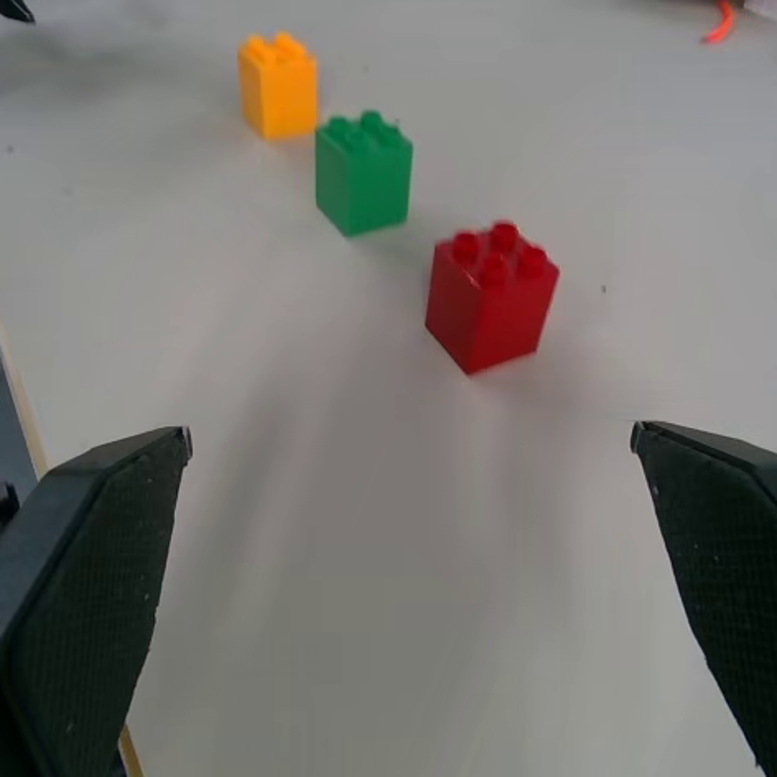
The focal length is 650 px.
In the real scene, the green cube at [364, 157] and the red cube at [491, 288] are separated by 10 centimetres, point to point.
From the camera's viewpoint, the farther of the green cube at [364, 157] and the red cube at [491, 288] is the green cube.
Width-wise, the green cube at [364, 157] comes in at 4 centimetres.
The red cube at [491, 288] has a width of 4 centimetres.
